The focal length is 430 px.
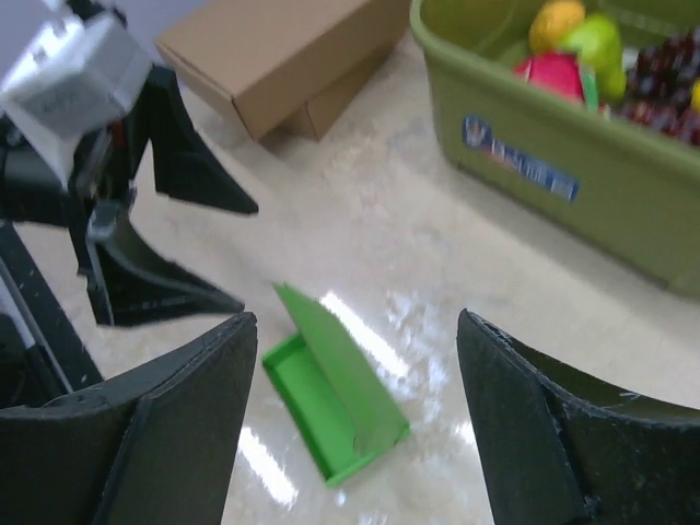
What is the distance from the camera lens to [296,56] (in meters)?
0.450

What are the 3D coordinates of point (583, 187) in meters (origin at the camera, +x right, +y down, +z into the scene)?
(0.181, -0.066, 0.345)

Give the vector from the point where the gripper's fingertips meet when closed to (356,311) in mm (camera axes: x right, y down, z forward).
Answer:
(-1, 24, 280)

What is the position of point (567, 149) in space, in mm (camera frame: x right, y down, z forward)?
(159, -91, 325)

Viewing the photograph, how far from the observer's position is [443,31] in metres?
0.422

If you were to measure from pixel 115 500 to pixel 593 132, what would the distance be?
1.063ft

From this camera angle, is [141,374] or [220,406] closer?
[141,374]

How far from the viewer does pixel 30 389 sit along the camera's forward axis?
0.446m

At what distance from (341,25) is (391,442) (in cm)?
42.4

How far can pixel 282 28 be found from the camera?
0.468 m

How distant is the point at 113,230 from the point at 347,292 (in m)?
0.268

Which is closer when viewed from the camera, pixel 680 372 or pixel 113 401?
pixel 113 401

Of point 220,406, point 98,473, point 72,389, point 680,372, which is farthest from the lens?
point 72,389

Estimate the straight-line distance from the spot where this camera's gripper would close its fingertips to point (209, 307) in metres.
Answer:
0.159

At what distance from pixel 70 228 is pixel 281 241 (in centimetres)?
26.8

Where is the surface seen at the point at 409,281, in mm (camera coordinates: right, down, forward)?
(51, 13, 434)

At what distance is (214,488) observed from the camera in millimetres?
107

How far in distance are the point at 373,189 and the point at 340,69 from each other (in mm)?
148

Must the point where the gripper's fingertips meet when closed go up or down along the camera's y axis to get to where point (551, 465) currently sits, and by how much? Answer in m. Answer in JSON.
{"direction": "down", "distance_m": 0.017}

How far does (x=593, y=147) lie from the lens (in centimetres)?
30.4

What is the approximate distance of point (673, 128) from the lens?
1.167 ft

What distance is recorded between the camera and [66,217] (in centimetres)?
22.3

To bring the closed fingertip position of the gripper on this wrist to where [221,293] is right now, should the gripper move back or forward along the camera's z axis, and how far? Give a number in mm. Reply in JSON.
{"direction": "forward", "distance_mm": 127}

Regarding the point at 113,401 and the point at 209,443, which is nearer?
the point at 113,401

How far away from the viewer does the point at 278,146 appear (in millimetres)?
561

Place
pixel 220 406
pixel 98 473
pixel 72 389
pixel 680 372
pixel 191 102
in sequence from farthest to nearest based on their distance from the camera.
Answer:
pixel 191 102 → pixel 72 389 → pixel 680 372 → pixel 220 406 → pixel 98 473

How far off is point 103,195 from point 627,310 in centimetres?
41.5
